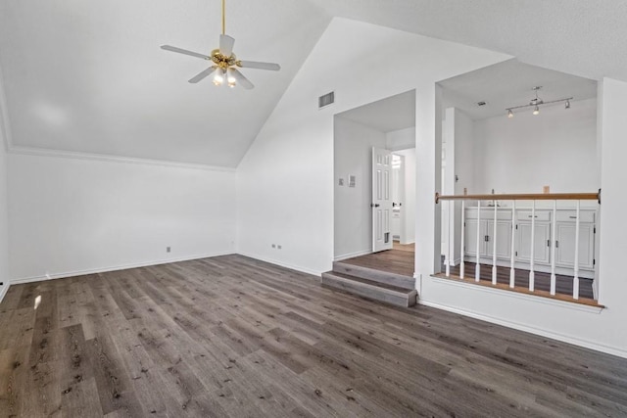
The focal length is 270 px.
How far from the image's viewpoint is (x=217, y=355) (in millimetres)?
2318

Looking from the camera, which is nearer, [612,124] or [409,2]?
[409,2]

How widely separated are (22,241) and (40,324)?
2.48 meters

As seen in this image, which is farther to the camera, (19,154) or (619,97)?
(19,154)

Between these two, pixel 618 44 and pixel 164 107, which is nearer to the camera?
pixel 618 44

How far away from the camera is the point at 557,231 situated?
3.82 m

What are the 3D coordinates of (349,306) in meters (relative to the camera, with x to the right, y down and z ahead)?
(0.45, 1.24, 3.37)

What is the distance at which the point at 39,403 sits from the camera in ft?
5.76

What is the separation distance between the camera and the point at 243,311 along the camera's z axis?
128 inches

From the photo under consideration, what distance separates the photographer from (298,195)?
5285mm

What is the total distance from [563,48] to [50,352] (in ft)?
15.6

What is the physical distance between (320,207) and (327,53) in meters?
2.65

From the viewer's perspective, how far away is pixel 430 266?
3.38 meters

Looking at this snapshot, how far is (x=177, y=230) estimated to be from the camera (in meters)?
6.13

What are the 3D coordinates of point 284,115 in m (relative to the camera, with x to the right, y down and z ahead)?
(-0.60, -1.96, 5.55)

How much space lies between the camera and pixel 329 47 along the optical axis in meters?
4.53

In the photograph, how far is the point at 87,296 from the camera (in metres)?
3.83

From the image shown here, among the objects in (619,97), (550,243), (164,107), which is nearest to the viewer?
(619,97)

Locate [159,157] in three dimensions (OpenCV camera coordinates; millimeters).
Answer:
(-3336, -1123, 5777)

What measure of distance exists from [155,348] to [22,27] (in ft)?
12.8

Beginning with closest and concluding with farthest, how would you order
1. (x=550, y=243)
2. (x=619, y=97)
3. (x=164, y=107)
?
(x=619, y=97) → (x=550, y=243) → (x=164, y=107)

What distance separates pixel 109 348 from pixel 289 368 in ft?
5.54

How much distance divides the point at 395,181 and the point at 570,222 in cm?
388
